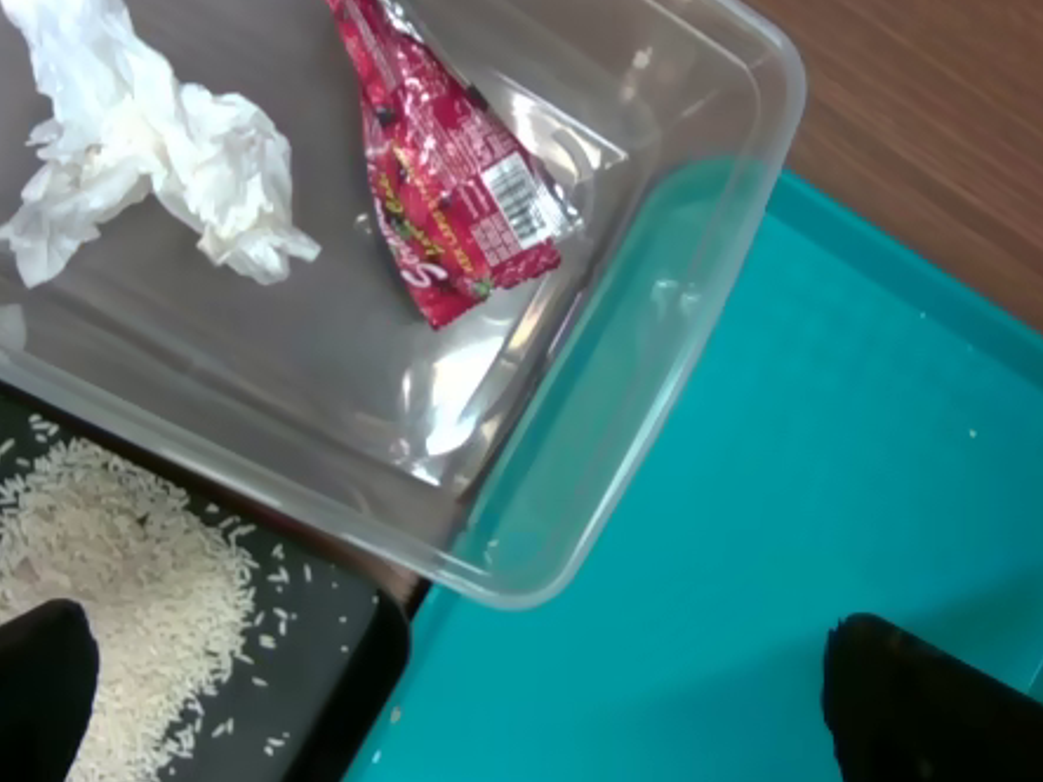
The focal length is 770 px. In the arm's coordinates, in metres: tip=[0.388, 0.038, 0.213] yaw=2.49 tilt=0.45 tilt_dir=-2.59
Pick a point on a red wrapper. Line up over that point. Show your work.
Red wrapper: at (441, 173)
Going straight down, the gripper lands at: (368, 436)
Error right in the picture ≈ 0.024 m
Error up in the picture ≈ 0.100 m
Picture right, in the arm's axes = (cos(yaw), sin(yaw)) = (cos(2.49), sin(2.49)) = (-0.795, 0.606)
Picture up, in the arm's axes = (-sin(yaw), cos(yaw)) = (-0.606, -0.795)
Move = error right * picture right + error up * picture up = 0.024 * (-0.795, 0.606) + 0.100 * (-0.606, -0.795) = (-0.080, -0.065) m
Target = tip + move = (0.388, 0.038) + (-0.080, -0.065) = (0.308, -0.027) m
Length of the move = sqrt((-0.080)^2 + (-0.065)^2) = 0.103 m
Already lined up (within 0.02 m)? 0.103 >= 0.02, so no
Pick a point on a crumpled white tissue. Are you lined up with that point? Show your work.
Crumpled white tissue: at (156, 149)
Going straight down, the gripper lands at: (368, 436)
Error right in the picture ≈ -0.071 m
Error up in the picture ≈ 0.100 m
Picture right, in the arm's axes = (cos(yaw), sin(yaw)) = (cos(2.49), sin(2.49)) = (-0.795, 0.606)
Picture up, in the arm's axes = (-sin(yaw), cos(yaw)) = (-0.606, -0.795)
Move = error right * picture right + error up * picture up = -0.071 * (-0.795, 0.606) + 0.100 * (-0.606, -0.795) = (-0.004, -0.123) m
Target = tip + move = (0.388, 0.038) + (-0.004, -0.123) = (0.384, -0.085) m
Length of the move = sqrt((-0.004)^2 + (-0.123)^2) = 0.123 m
Lined up (within 0.02 m)? 0.123 >= 0.02, so no
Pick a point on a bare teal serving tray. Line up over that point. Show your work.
Bare teal serving tray: at (839, 514)
Going straight down, the gripper lands at: (368, 436)
Error right in the picture ≈ 0.213 m
Error up in the picture ≈ -0.037 m
Picture right, in the arm's axes = (cos(yaw), sin(yaw)) = (cos(2.49), sin(2.49)) = (-0.795, 0.606)
Picture up, in the arm's axes = (-sin(yaw), cos(yaw)) = (-0.606, -0.795)
Move = error right * picture right + error up * picture up = 0.213 * (-0.795, 0.606) + (-0.037) * (-0.606, -0.795) = (-0.147, 0.158) m
Target = tip + move = (0.388, 0.038) + (-0.147, 0.158) = (0.241, 0.196) m
Length of the move = sqrt((-0.147)^2 + 0.158^2) = 0.216 m
Already lined up (within 0.02 m)? 0.216 >= 0.02, so no
